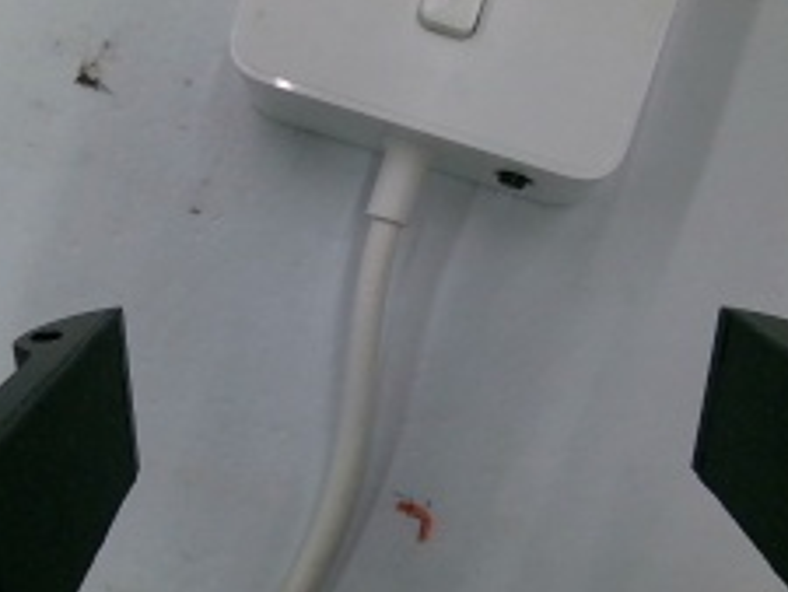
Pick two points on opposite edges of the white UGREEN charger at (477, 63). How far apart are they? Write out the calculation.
Real span: about 8.4 cm
Edges: (239, 63), (653, 63)
Apparent span = 653 - 239 = 414 px
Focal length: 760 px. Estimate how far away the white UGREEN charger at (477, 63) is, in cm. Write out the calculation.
Depth = focal length * real span / apparent span = 760 * 8.4 / 414 = 15.4 cm
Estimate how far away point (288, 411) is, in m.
0.188
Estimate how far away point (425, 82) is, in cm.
15.5
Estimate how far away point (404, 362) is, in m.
0.186
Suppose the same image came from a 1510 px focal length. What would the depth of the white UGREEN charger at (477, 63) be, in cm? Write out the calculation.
Depth = focal length * real span / apparent span = 1510 * 8.4 / 414 = 30.6 cm
